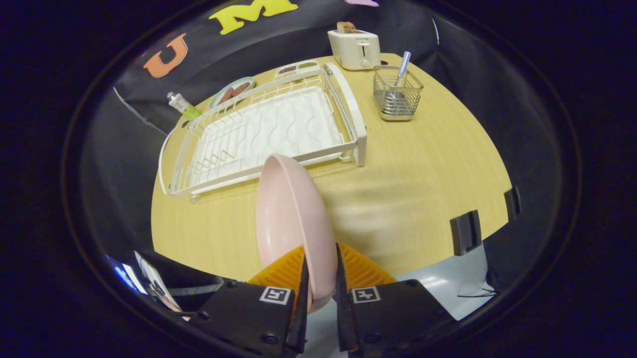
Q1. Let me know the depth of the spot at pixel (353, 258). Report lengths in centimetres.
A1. around 10.8 cm

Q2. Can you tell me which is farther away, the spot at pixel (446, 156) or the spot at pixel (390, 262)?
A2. the spot at pixel (446, 156)

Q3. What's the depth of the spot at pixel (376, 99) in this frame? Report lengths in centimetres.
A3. around 28.7 cm

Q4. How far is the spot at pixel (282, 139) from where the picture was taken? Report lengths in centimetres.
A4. around 30.3 cm

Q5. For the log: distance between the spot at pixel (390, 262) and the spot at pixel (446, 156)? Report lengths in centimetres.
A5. around 24.1 cm

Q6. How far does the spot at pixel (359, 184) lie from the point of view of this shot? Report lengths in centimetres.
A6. around 25.1 cm

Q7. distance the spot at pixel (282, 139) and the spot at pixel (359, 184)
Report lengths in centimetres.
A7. around 17.8 cm

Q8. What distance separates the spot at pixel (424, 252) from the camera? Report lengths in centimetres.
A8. around 18.7 cm

